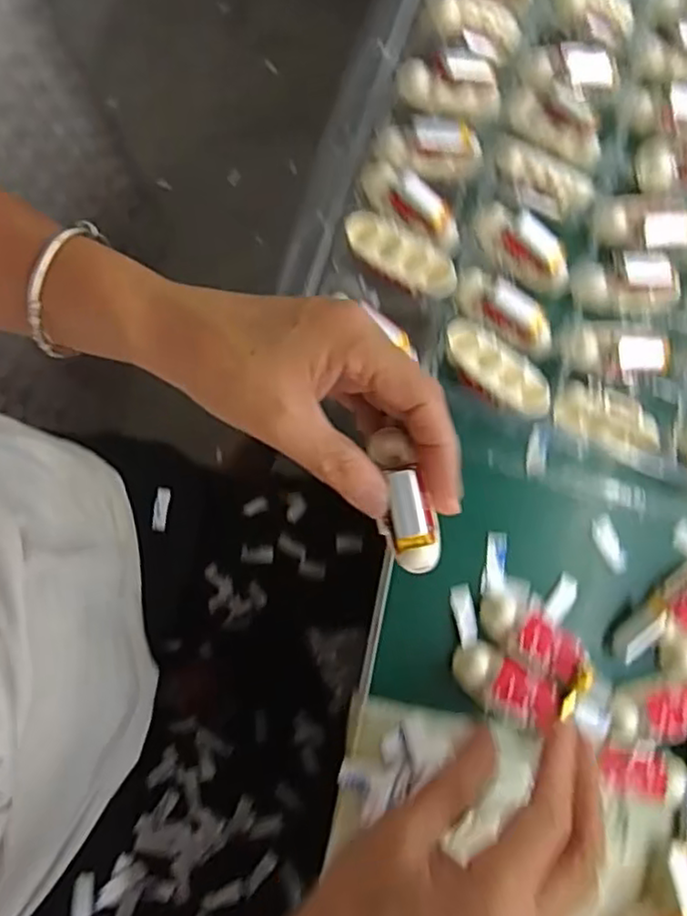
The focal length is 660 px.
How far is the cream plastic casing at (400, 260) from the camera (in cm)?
38.1
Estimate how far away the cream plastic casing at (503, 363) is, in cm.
37.1
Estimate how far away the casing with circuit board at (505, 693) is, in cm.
34.8
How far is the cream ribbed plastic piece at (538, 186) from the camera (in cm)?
40.1
